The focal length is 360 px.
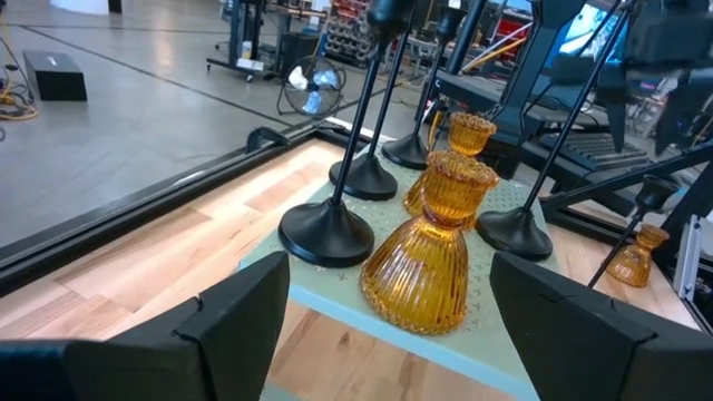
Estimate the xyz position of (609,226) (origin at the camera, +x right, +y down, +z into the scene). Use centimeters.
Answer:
(47.8, 4.3, 68.2)

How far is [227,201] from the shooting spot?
0.440 m

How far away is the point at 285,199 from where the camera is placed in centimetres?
46.6

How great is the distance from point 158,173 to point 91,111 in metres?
0.841

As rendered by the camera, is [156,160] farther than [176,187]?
Yes

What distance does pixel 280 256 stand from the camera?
101 mm

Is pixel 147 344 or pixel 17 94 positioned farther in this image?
pixel 17 94

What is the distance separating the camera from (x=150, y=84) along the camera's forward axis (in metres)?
2.741

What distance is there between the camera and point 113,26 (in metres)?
3.613

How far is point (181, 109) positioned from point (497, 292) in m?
2.814

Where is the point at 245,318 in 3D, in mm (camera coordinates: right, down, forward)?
(-24, 24, 75)

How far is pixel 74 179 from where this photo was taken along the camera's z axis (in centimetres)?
170.5

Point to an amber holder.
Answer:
(429, 262)

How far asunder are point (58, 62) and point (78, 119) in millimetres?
605

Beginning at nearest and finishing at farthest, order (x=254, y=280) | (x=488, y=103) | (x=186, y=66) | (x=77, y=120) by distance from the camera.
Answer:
(x=254, y=280), (x=488, y=103), (x=77, y=120), (x=186, y=66)

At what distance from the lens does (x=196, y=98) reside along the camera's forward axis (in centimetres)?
271.1

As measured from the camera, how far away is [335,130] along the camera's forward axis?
670 mm

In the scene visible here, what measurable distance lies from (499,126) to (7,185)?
6.711 ft
